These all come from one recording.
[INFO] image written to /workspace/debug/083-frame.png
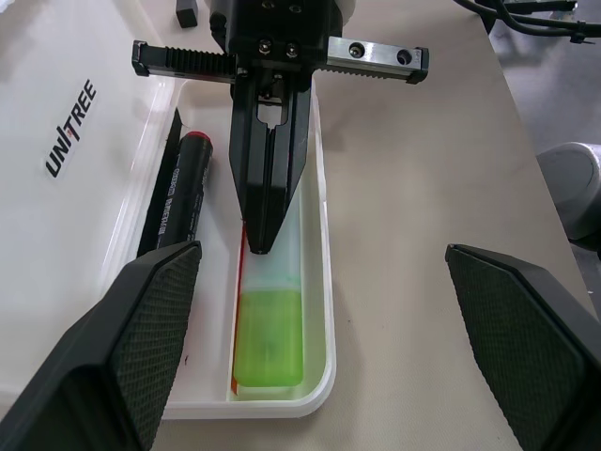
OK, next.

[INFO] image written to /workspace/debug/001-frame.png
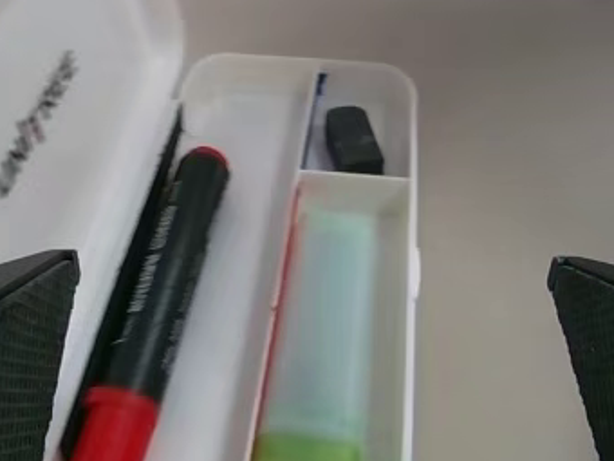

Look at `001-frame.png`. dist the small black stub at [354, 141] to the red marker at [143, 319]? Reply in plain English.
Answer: As the crow flies, the small black stub at [354, 141] to the red marker at [143, 319] is 8.8cm.
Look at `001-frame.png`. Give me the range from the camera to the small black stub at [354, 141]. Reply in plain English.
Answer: The distance between the lens and the small black stub at [354, 141] is 21.9cm.
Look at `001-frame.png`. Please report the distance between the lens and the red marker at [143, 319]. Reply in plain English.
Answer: The camera sees the red marker at [143, 319] at a depth of 16.9cm.
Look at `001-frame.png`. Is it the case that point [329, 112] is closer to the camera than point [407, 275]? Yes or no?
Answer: No.
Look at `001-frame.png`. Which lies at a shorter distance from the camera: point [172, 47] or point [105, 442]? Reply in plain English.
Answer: When point [172, 47] and point [105, 442] are compared by distance to the camera, the closer is point [105, 442].
